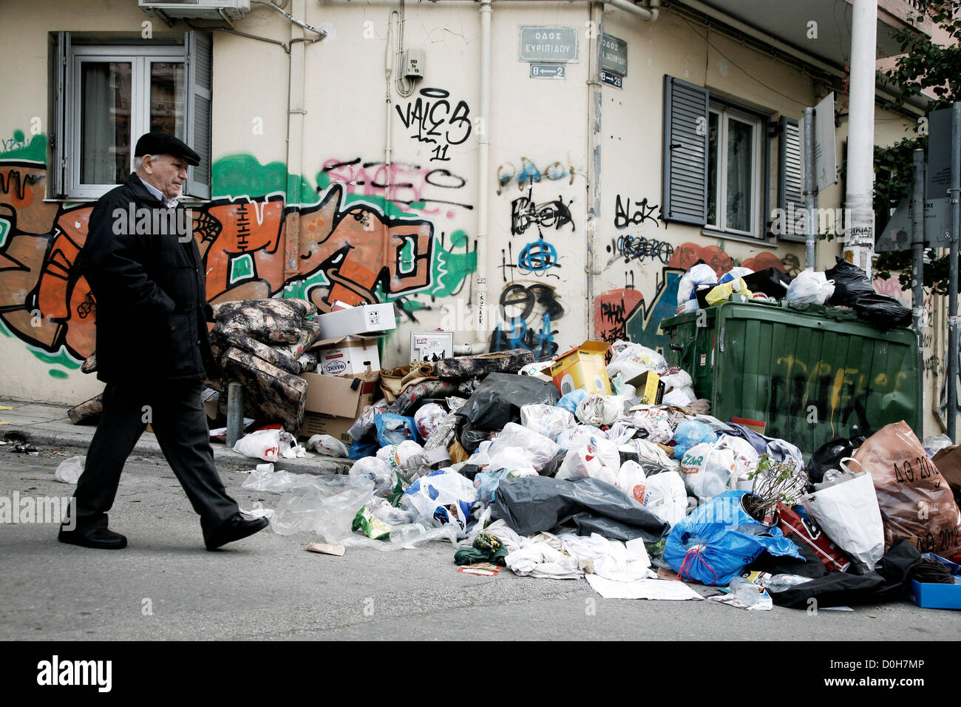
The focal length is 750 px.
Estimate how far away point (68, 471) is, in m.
4.664
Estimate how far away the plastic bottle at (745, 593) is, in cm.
335.7
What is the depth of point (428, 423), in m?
5.715
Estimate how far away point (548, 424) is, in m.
5.066
